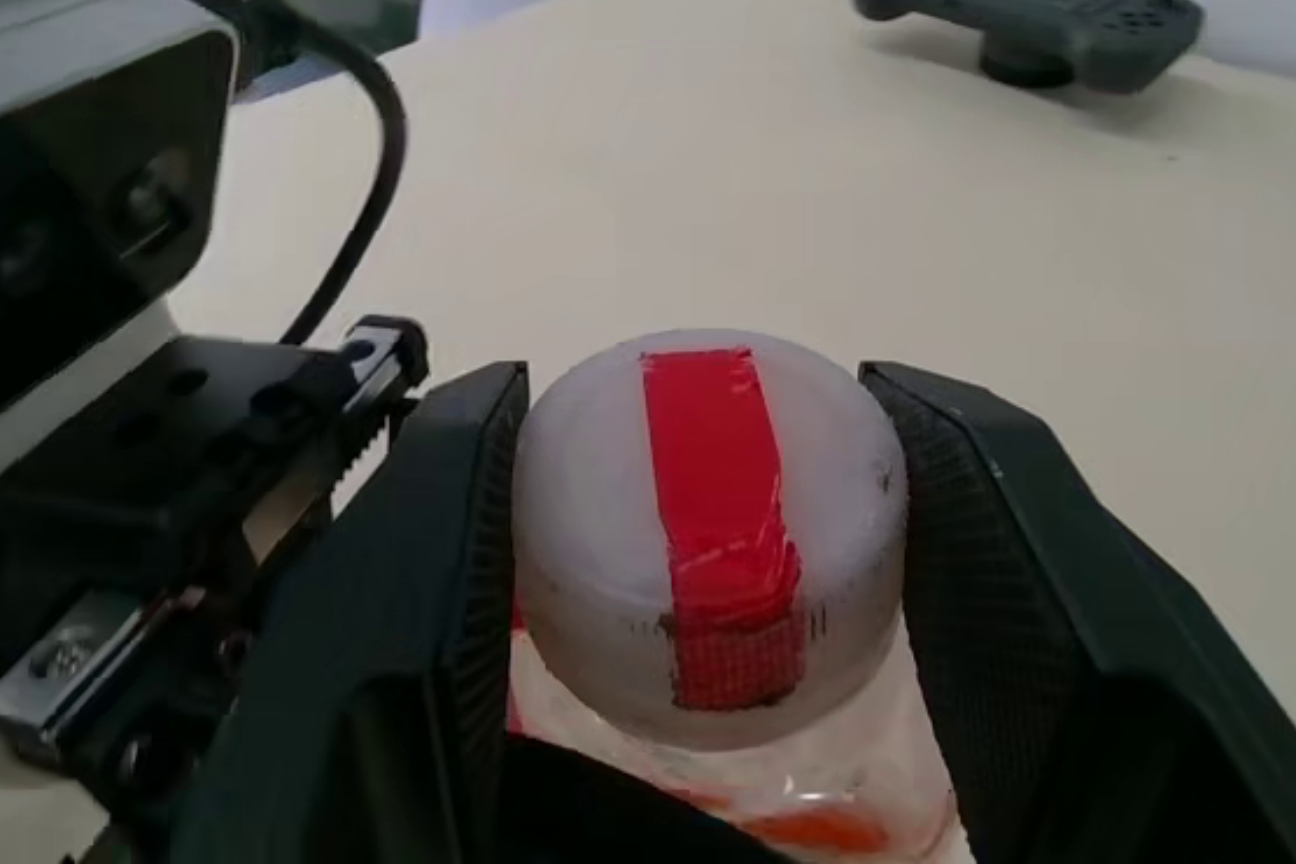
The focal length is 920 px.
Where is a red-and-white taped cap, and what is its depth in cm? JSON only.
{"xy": [709, 518], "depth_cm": 7.9}
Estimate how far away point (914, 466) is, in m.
0.088
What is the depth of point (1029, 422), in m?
0.080
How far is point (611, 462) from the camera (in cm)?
8.4
